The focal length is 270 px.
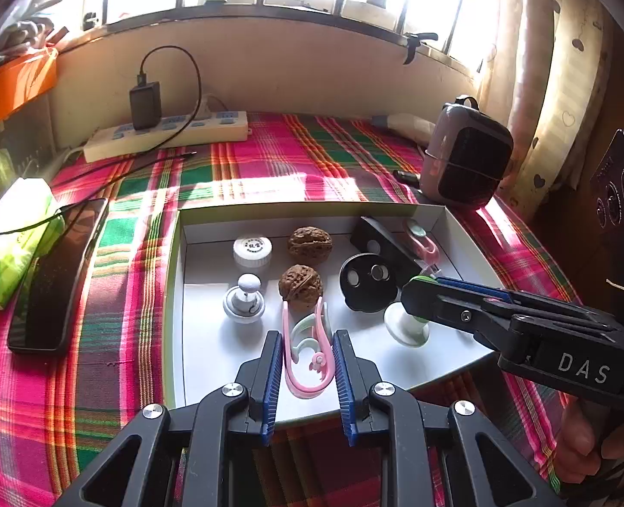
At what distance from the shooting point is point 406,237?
0.23 meters

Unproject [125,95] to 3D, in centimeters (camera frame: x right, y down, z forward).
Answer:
(-32.4, -28.6, 31.9)

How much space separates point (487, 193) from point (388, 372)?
0.28 meters

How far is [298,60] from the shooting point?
39.4 centimetres

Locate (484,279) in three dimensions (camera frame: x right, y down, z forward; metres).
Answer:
(0.153, 0.020, 0.198)

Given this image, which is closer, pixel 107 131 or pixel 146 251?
pixel 146 251

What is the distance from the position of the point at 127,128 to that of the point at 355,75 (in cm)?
42.1

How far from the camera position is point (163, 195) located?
237 millimetres

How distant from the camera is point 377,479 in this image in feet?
0.34

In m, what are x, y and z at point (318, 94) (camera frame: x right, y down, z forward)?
(0.014, -0.312, 0.455)

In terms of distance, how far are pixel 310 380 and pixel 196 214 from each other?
139mm

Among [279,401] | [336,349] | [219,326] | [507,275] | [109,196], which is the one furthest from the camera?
[507,275]

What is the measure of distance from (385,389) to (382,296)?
0.361ft

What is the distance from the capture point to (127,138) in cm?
28.2

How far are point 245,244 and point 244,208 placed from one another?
2.8 centimetres

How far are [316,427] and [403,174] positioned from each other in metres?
0.32

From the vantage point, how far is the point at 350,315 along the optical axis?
178 mm

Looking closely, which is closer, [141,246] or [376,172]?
[141,246]

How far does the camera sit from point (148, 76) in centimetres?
31.7

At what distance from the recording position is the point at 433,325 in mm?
183

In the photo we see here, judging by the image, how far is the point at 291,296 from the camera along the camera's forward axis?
0.522 feet

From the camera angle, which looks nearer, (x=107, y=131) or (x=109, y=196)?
(x=109, y=196)

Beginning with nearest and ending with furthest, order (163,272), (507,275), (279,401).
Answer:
(279,401)
(163,272)
(507,275)
